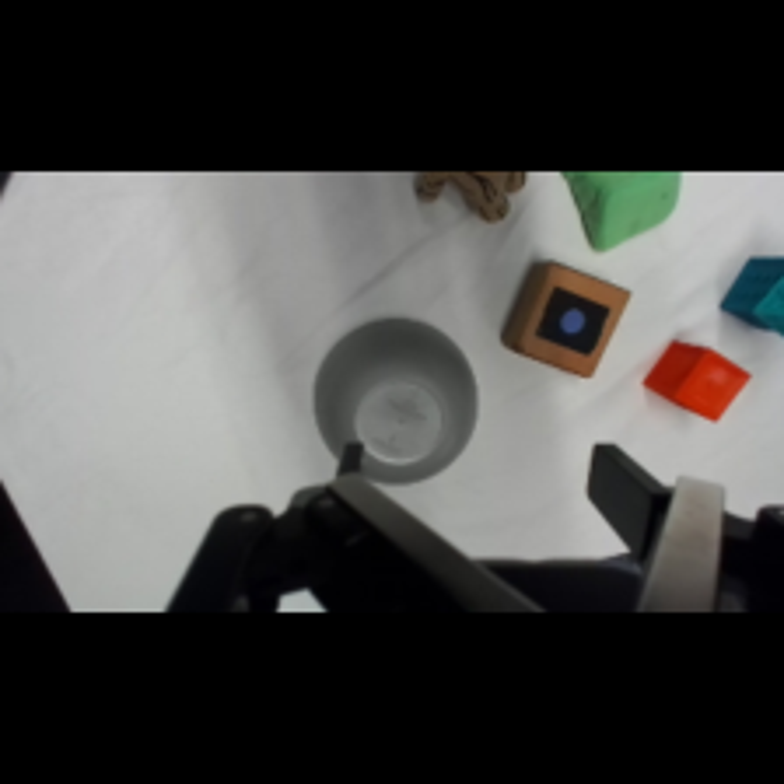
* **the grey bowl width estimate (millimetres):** 163
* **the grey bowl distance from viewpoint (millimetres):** 383
